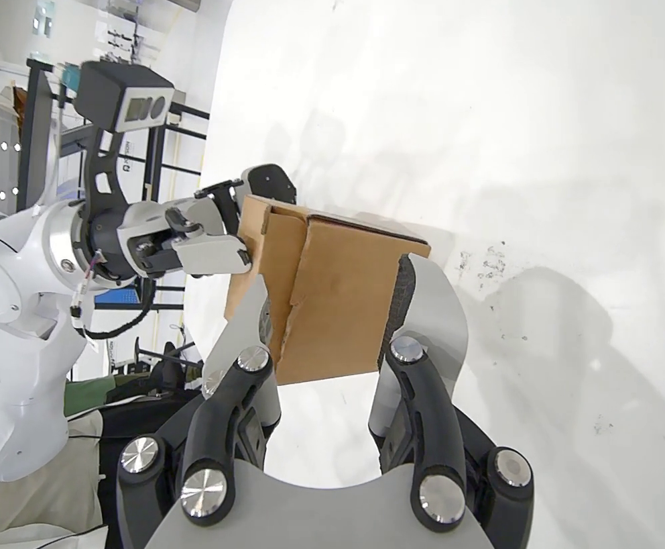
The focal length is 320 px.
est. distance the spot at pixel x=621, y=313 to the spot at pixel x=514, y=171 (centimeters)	7
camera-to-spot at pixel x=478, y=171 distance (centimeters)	16
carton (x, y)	x=338, y=292
